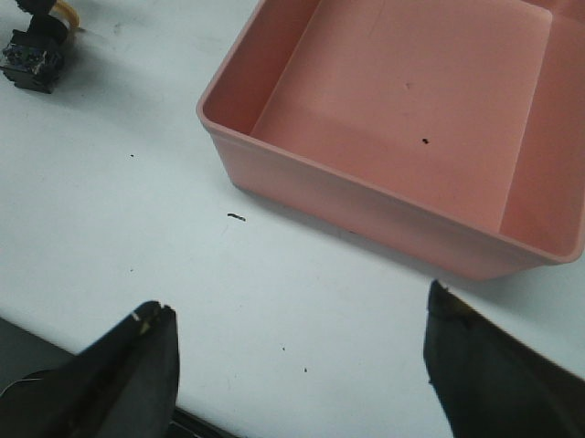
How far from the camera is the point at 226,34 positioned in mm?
426

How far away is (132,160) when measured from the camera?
0.375 m

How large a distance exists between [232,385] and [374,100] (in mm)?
263

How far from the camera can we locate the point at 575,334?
1.106 ft

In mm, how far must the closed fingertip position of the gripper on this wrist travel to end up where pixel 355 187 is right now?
164

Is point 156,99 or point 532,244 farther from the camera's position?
point 156,99

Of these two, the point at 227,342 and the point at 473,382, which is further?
the point at 227,342

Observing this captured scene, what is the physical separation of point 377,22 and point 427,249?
239mm

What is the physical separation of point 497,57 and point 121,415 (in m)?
0.449

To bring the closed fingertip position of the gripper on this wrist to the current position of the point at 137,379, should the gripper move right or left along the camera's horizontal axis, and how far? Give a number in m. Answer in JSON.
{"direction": "left", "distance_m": 0.034}

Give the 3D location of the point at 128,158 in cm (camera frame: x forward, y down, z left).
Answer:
(37.5, -4.2, 13.4)

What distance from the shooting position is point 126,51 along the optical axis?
41.5 cm

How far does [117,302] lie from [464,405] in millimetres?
289

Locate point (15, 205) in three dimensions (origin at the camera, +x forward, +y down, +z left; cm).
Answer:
(35.5, -0.2, 21.4)

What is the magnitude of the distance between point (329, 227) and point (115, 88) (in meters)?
0.225

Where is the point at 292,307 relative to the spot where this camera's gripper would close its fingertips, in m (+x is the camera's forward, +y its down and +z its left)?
(0.218, 0.042, 0.001)

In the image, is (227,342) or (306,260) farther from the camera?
(306,260)

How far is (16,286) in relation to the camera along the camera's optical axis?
332mm

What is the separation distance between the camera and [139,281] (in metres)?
0.338

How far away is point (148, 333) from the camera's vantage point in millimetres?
96

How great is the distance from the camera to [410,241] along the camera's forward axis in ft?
1.045

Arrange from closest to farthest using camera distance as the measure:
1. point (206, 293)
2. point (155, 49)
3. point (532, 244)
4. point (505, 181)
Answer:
1. point (532, 244)
2. point (206, 293)
3. point (505, 181)
4. point (155, 49)

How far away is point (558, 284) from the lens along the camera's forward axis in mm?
351

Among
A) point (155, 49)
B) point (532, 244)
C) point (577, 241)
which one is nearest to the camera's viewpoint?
point (577, 241)

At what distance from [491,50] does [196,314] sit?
0.359 meters

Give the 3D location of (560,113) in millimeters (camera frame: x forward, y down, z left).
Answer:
(346, -72, -207)

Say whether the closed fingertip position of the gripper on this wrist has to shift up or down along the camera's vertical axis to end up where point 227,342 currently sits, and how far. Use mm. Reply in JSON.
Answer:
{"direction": "down", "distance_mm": 64}
